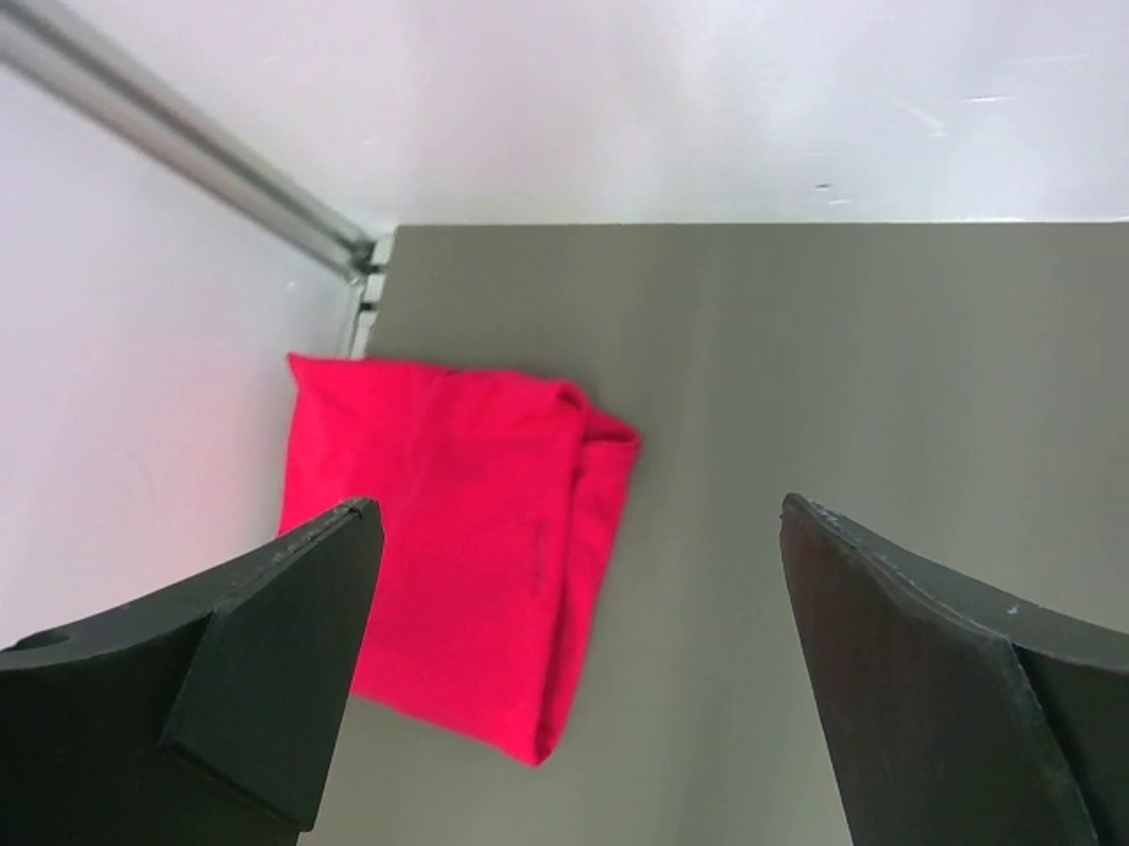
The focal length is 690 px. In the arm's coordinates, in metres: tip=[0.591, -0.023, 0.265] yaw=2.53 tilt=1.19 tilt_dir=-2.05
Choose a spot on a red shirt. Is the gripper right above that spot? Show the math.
Red shirt: pixel (468, 529)
Going straight down, the gripper lands at: (724, 584)
Offset right in the image ≈ -0.138 m
Offset up in the image ≈ 0.031 m
Image right, in the arm's axes = (cos(yaw), sin(yaw)) = (cos(2.53), sin(2.53)) = (-0.819, 0.574)
Image up, in the arm's axes = (-sin(yaw), cos(yaw)) = (-0.574, -0.819)
Move = offset right × image right + offset up × image up = -0.138 × (-0.819, 0.574) + 0.031 × (-0.574, -0.819) = (0.095, -0.105) m
Target = tip + move = (0.591, -0.023) + (0.095, -0.105) = (0.686, -0.128) m
Length of the move = √(0.095² + (-0.105)²) = 0.142 m
Lined up (within 0.02 m)? 0.142 ≥ 0.02, so no
